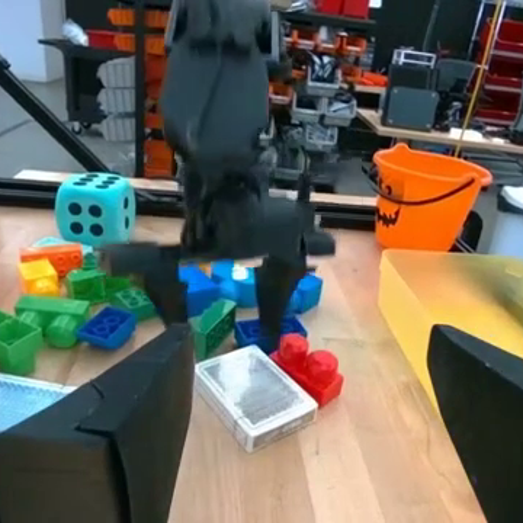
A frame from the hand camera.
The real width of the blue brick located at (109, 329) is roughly 40 millimetres.
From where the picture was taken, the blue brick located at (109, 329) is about 421 millimetres away.
